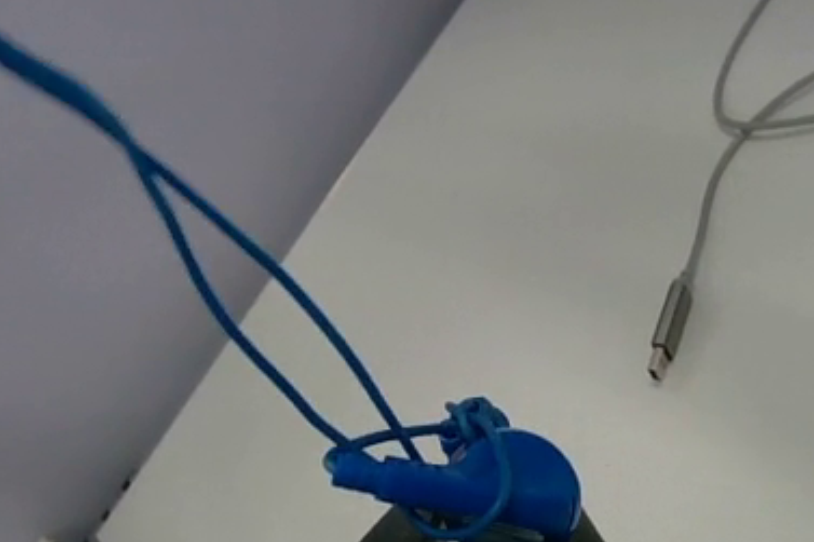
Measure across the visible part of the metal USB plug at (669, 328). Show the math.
Physical span ≈ 5.0 cm
Endpoints: (653, 379), (686, 281)
Apparent span = √((686 − 653)² + (379 − 281)²) = 103 px
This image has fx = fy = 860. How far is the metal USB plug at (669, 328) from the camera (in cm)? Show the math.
Depth = focal length × physical span / apparent span = 860 × 5.0 / 103 = 41.7 cm
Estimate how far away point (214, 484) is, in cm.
59.0
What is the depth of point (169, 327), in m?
0.717
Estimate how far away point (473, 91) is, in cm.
63.0
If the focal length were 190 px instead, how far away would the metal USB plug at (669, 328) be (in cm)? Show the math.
Depth = focal length × physical span / apparent span = 190 × 5.0 / 103 = 9.2 cm
